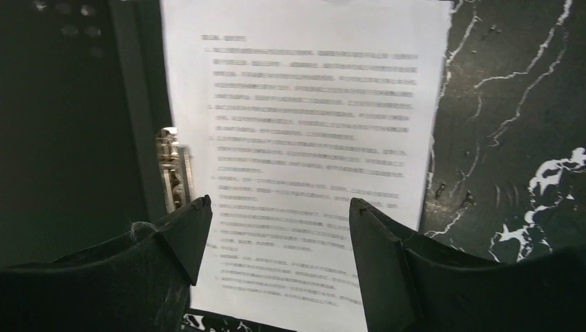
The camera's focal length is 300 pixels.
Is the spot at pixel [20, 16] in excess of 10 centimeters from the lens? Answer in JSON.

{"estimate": true}

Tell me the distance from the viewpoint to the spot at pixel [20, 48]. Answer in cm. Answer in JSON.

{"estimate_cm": 30.4}

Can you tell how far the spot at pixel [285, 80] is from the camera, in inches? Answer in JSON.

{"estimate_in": 9.6}

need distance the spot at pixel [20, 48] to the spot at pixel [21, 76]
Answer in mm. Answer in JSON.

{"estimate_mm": 29}

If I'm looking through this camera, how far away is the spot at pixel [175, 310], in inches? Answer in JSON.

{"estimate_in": 4.1}

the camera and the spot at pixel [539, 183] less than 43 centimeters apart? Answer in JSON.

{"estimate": true}

